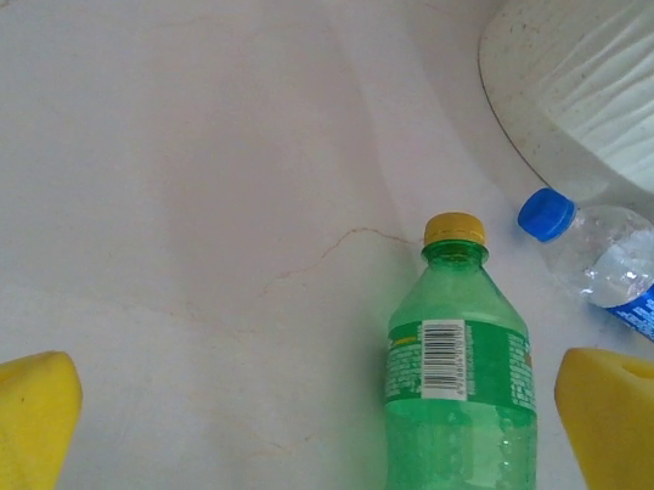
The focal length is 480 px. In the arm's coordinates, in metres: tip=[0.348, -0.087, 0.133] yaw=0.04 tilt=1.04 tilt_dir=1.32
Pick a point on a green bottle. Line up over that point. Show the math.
Green bottle: at (461, 381)
Going straight down, the gripper lands at: (189, 425)
Error right in the picture ≈ 0.086 m
Error up in the picture ≈ 0.013 m
Picture right, in the arm's axes = (cos(yaw), sin(yaw)) = (cos(0.04), sin(0.04)) = (0.999, 0.040)
Picture up, in the arm's axes = (-sin(yaw), cos(yaw)) = (-0.040, 0.999)
Move = error right × picture right + error up × picture up = 0.086 × (0.999, 0.040) + 0.013 × (-0.040, 0.999) = (0.085, 0.016) m
Target = tip + move = (0.348, -0.087) + (0.085, 0.016) = (0.433, -0.071) m
Distance to move = √(0.085² + 0.016²) = 0.086 m
Lined up already (within 0.02 m)? 0.086 ≥ 0.02, so no
